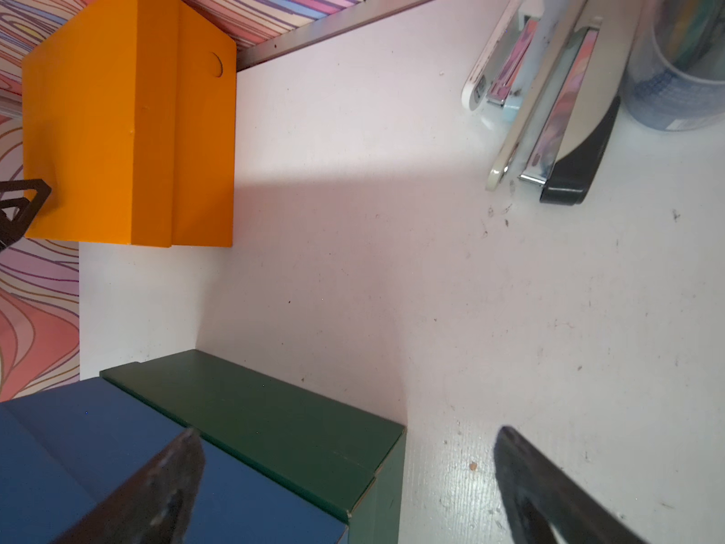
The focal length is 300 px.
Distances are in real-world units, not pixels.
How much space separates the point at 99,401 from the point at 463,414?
34.0 cm

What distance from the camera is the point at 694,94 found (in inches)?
6.19

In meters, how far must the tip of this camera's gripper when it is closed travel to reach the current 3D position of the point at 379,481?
0.163

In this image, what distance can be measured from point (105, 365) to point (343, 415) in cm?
55.5

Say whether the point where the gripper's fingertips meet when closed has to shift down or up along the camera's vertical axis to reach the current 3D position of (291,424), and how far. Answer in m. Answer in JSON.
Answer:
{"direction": "down", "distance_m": 0.079}

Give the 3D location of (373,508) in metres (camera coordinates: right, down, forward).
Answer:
(0.007, 0.160, 0.222)

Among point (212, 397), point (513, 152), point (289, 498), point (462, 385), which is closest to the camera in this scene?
point (289, 498)

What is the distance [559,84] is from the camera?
8.45 inches

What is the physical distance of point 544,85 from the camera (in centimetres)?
21.2

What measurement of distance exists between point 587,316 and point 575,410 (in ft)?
0.217

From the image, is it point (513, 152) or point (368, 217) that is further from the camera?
point (368, 217)

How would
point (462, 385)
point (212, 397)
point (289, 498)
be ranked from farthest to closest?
point (212, 397)
point (462, 385)
point (289, 498)

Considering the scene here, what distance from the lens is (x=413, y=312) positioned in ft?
0.945

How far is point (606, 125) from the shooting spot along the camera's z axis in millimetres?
199

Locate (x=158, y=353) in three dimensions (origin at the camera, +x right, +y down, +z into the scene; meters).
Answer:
(-0.333, 0.124, 0.487)

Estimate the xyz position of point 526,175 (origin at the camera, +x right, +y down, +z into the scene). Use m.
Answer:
(0.117, -0.065, 0.222)

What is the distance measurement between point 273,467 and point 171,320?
13.86 inches

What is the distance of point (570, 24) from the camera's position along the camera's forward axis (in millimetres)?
203

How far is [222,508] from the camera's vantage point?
0.186 metres

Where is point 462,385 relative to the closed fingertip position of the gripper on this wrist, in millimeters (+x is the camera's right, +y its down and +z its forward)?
(89, 42, 173)

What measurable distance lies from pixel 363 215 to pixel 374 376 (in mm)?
152

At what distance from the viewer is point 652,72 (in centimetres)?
16.6

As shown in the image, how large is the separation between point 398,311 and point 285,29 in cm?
34.2

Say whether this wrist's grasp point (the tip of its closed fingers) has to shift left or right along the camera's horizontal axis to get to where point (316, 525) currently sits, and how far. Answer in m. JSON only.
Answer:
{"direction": "left", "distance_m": 0.025}

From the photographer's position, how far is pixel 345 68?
321 mm

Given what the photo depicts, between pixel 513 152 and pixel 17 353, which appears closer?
pixel 513 152

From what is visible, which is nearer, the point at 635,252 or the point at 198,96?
the point at 635,252
